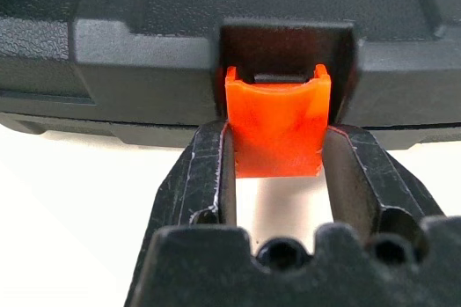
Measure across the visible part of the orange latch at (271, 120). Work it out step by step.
Physical size ≈ 2.8 cm
Endpoints: (230, 122), (327, 119)
Size in the image = √((327 - 230)² + (122 - 119)²) = 97 px
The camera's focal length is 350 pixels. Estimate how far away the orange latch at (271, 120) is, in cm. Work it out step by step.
Distance = focal length × physical size / size in the image = 350 × 2.8 / 97 = 10.1 cm
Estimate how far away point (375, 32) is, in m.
0.089
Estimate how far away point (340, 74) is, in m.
0.097
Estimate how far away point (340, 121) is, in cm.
10.8
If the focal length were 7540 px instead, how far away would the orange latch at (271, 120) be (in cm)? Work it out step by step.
Distance = focal length × physical size / size in the image = 7540 × 2.8 / 97 = 217.6 cm
